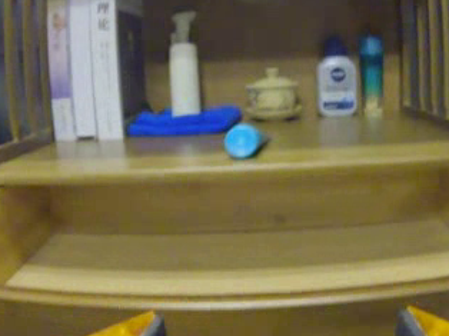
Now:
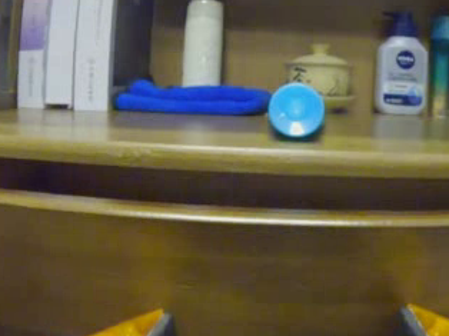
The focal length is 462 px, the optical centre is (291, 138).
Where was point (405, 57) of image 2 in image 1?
[337, 73]
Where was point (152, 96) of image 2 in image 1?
[152, 125]
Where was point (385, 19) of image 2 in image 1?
[322, 43]
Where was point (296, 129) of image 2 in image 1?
[242, 154]
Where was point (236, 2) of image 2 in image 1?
[206, 40]
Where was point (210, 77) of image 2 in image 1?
[193, 104]
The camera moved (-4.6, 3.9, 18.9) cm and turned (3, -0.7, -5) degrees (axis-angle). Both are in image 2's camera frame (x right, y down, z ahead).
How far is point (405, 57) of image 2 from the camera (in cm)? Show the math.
Same point in image 1: (337, 73)
Lens distortion: too large to triangulate
Depth by eye ≈ 53.0 cm
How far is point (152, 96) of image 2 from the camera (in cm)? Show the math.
Same point in image 1: (152, 125)
Lens distortion: too large to triangulate
Depth by eye ≈ 43.3 cm
